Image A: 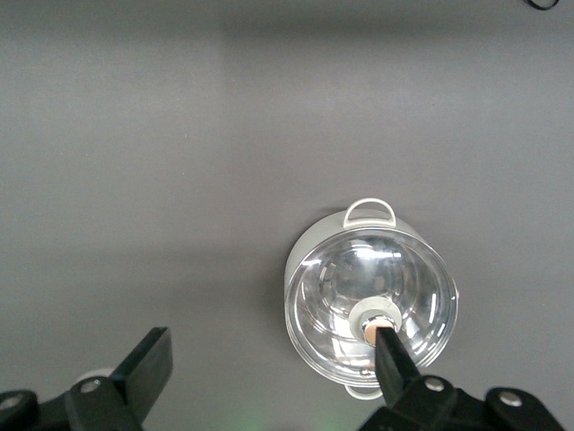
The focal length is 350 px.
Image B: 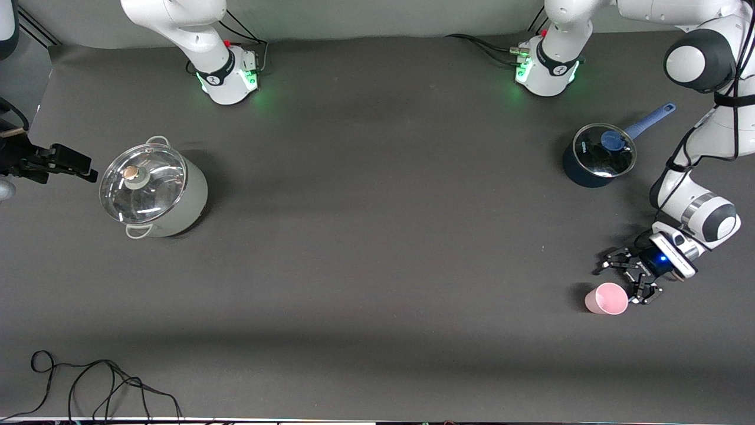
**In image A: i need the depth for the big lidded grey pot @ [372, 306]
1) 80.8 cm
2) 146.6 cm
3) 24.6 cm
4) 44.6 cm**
4) 44.6 cm

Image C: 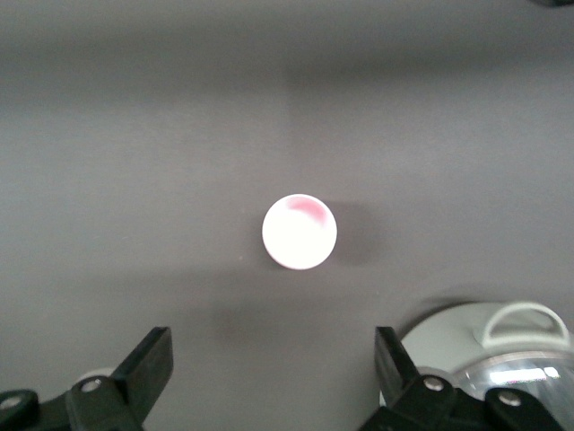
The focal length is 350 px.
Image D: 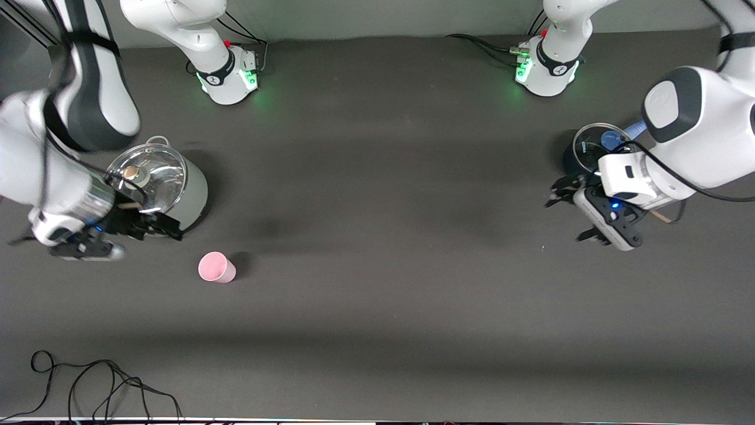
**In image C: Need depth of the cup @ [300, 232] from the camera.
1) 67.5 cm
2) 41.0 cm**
2) 41.0 cm

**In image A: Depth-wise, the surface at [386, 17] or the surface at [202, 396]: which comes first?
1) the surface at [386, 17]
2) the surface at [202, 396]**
1) the surface at [386, 17]

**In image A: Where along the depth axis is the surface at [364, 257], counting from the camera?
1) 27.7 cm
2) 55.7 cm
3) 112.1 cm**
2) 55.7 cm

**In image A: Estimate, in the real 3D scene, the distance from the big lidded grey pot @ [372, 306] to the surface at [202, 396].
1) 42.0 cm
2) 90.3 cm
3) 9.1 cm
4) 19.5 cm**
1) 42.0 cm

